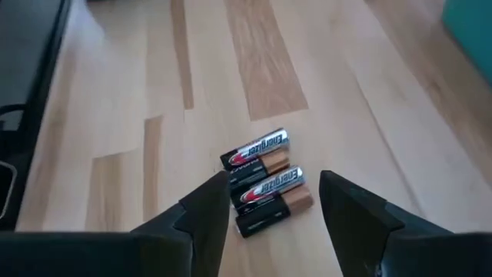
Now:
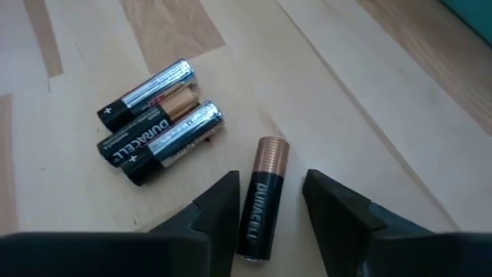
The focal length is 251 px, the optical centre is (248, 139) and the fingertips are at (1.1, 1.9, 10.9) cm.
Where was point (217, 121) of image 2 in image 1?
[301, 183]
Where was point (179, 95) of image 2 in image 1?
[276, 155]
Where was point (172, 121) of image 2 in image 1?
[269, 174]
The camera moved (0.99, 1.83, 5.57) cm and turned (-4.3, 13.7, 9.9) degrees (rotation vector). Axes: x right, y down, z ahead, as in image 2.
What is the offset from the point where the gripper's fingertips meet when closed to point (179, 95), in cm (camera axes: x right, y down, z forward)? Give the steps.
In image 1: (276, 155)
Lens distortion: small
With the camera's turn undone = (276, 155) rotated by (4.3, -13.7, -9.9) degrees = (217, 136)
Shift in y = 136 − 95 = 41 px
Pixels from centre = 136 − 139 = -3 px
Depth = (focal length × move down − pixels from centre × move ahead) ÷ shift = (251 × 1.83 − (-3) × 5.57) ÷ 41 = (459.33 − (-16.71)) ÷ 41 = 476.04 ÷ 41 = 11.6 cm
Right of the camera = (x − centre x) × depth ÷ focal length = (179 − 248) × 11.6 ÷ 251 = -3.2 cm
Down from the camera = (y − centre y) × depth ÷ focal length = (95 − 139) × 11.6 ÷ 251 = -2.0 cm
From the fingertips = (right, down, depth) − fingertips = (-3.2, -2.0, 11.6) − (1.1, 1.9, 10.9) = (-4.3, -3.9, 0.7) cm
Would closing now pinch that exact spot? no
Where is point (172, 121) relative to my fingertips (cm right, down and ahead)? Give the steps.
In image 1: (269, 174)
Lens distortion: small
With the camera's turn undone = (269, 174) rotated by (4.3, -13.7, -9.9) degrees = (213, 156)
Shift in x = 213 − 172 = 41 px
Pixels from centre = 213 − 248 = -35 px
Depth = (focal length × move right − pixels from centre × move ahead) ÷ shift = (251 × 0.99 − (-35) × 5.57) ÷ 41 = (248.49 − (-194.95)) ÷ 41 = 443.44 ÷ 41 = 10.8 cm
Right of the camera = (x − centre x) × depth ÷ focal length = (172 − 248) × 10.8 ÷ 251 = -3.3 cm
Down from the camera = (y − centre y) × depth ÷ focal length = (121 − 139) × 10.8 ÷ 251 = -0.8 cm
From the fingertips = (right, down, depth) − fingertips = (-3.3, -0.8, 10.8) − (1.1, 1.9, 10.9) = (-4.4, -2.7, -0.1) cm
Would closing now pinch that exact spot? no
